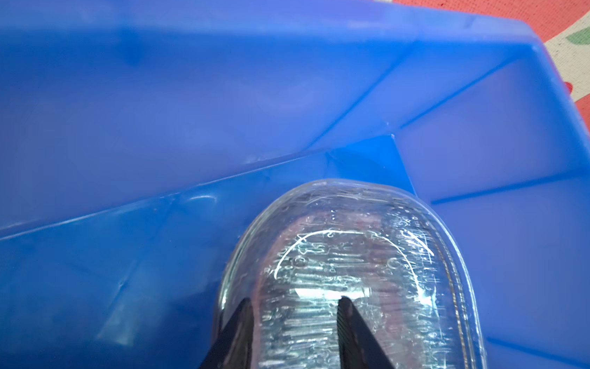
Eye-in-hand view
Query: For this photo, is pixel x=259, y=1 or pixel x=438, y=188 closer to the camera?
Result: pixel x=259, y=1
Query: What's the camera depth reading for pixel x=402, y=308?
Result: 5.1 in
Query: Which object, pixel x=393, y=92 or pixel x=431, y=307, has more distance to the camera?
Result: pixel x=431, y=307
Query: Report the depth value at pixel x=90, y=76.
Result: 1.7 in
Query: Is it more than 3 in from the camera to pixel x=567, y=109? Reply YES or NO.
Result: YES
Query: How far is it from pixel x=431, y=307 over to pixel x=402, y=308?
Result: 0.8 in
Query: If I drew a straight line from pixel x=438, y=188 to pixel x=90, y=76, how long would it be?
Result: 7.6 in
